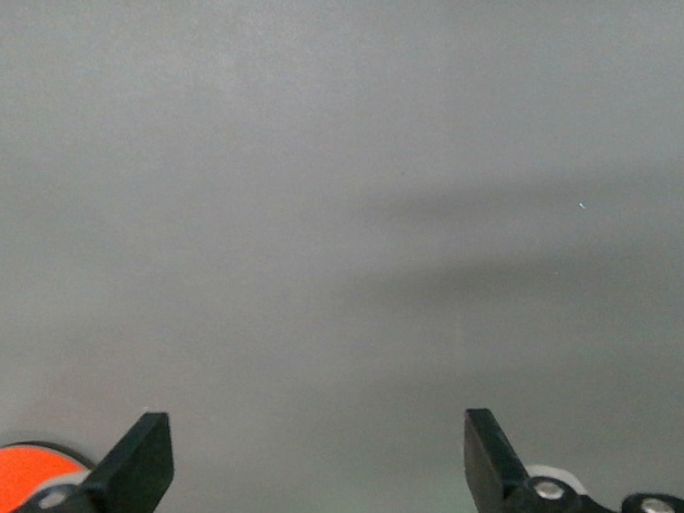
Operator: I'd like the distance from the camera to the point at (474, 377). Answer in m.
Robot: It's 0.585 m away.
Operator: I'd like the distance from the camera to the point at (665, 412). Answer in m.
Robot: It's 0.594 m away.
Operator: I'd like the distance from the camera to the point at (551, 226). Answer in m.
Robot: It's 0.528 m away.
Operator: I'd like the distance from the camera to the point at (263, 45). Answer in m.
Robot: It's 0.481 m away.
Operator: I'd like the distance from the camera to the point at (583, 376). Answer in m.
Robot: It's 0.582 m away.
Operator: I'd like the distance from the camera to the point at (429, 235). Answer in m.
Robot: It's 0.534 m away.
